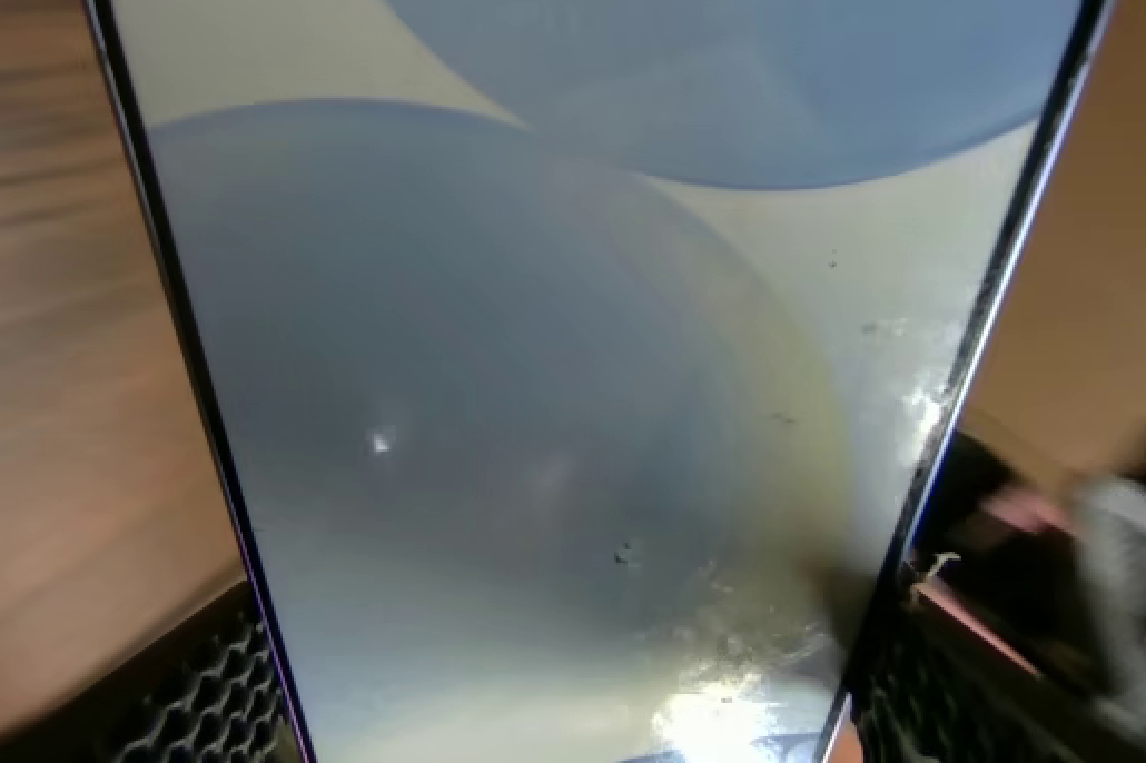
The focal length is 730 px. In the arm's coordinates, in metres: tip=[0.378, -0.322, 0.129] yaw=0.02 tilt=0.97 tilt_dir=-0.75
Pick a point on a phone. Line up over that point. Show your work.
Phone: pixel (590, 210)
Where the gripper would land: (533, 619)
Offset right in the picture ≈ 0.023 m
Offset up in the picture ≈ 0.050 m
Picture right, in the arm's axes = (cos(yaw), sin(yaw)) = (cos(0.02), sin(0.02)) = (1.000, 0.020)
Picture up, in the arm's axes = (-sin(yaw), cos(yaw)) = (-0.020, 1.000)
Move = offset right * picture right + offset up * picture up = 0.023 * (1.000, 0.020) + 0.050 * (-0.020, 1.000) = (0.022, 0.050) m
Goal = tip + move = (0.378, -0.322) + (0.022, 0.050) = (0.400, -0.272) m
Length of the move = sqrt(0.022^2 + 0.050^2) = 0.055 m
Lined up to begin with (within 0.02 m)? 0.055 >= 0.02, so no
